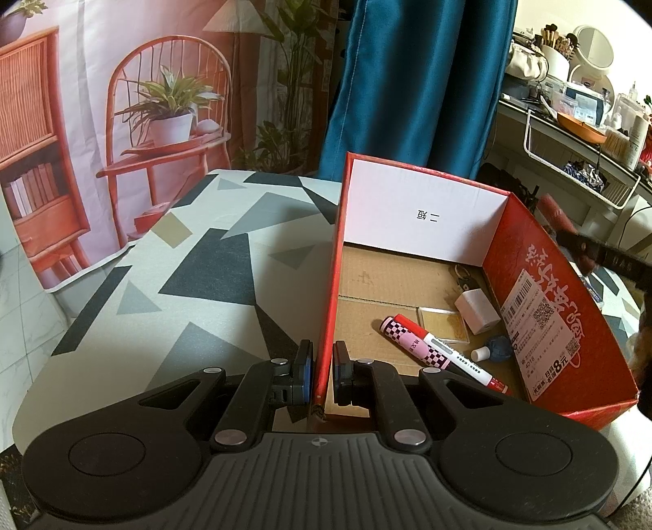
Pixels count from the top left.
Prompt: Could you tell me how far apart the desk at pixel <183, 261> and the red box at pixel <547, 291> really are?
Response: 16.3 in

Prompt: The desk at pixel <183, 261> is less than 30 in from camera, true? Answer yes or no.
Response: Yes

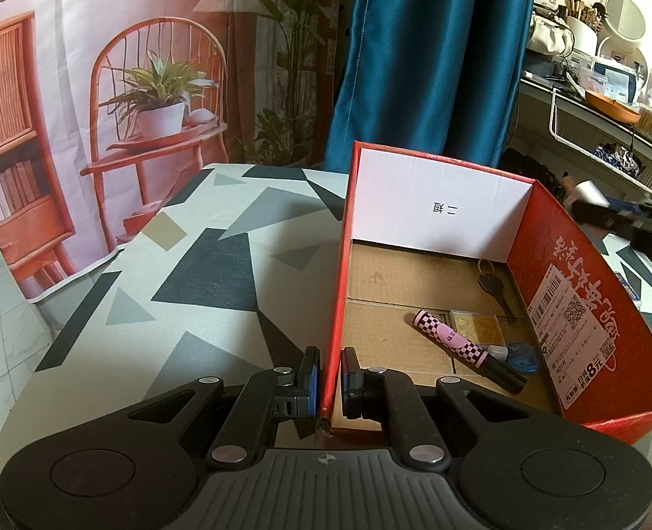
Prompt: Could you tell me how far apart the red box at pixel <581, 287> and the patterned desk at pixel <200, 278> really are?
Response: 15.0 in

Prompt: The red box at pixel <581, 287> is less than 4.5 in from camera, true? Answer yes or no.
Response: No

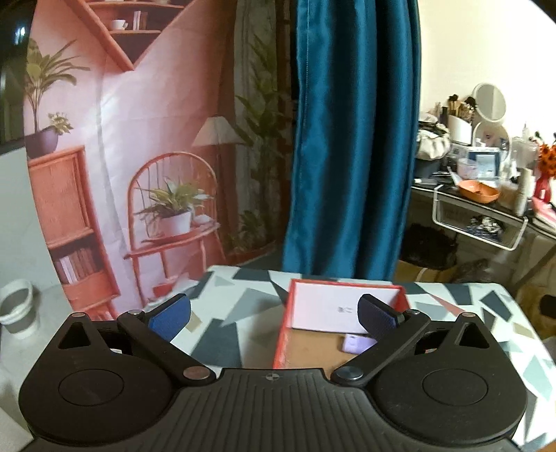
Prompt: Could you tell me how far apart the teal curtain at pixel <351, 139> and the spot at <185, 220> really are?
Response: 30.1 in

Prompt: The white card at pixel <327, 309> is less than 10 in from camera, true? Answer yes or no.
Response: No

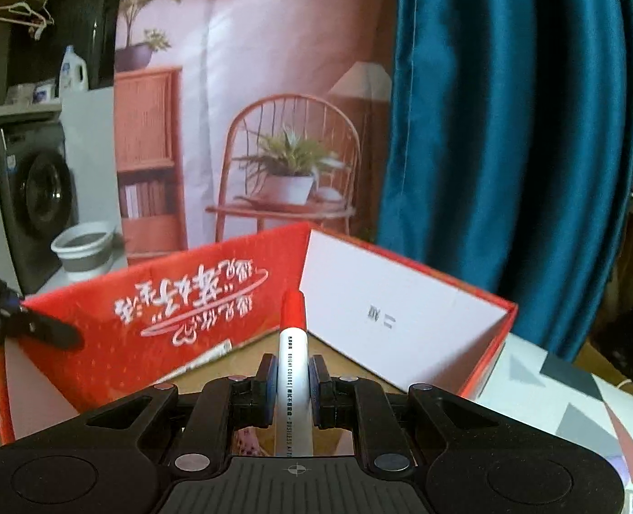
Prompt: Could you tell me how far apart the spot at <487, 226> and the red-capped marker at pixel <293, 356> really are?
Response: 16.4 in

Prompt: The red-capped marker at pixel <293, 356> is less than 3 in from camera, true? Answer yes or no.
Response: No

